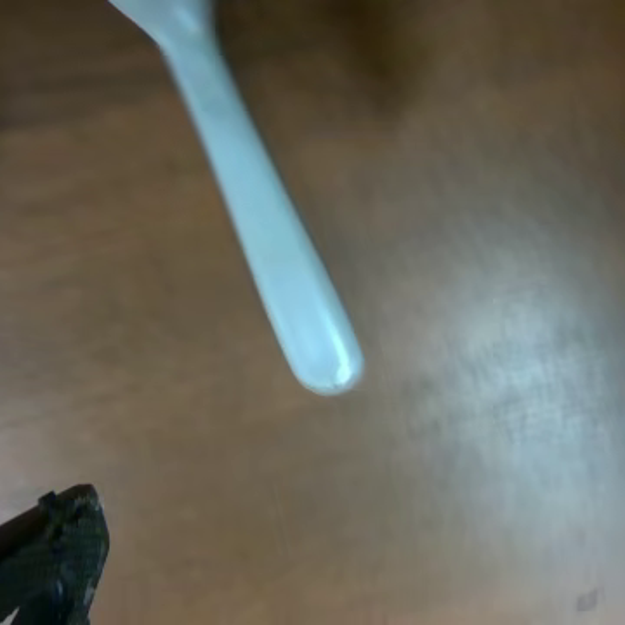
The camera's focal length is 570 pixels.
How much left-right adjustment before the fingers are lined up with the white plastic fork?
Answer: left 18 millimeters
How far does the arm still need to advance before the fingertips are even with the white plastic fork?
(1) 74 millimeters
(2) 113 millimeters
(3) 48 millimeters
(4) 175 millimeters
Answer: (1)
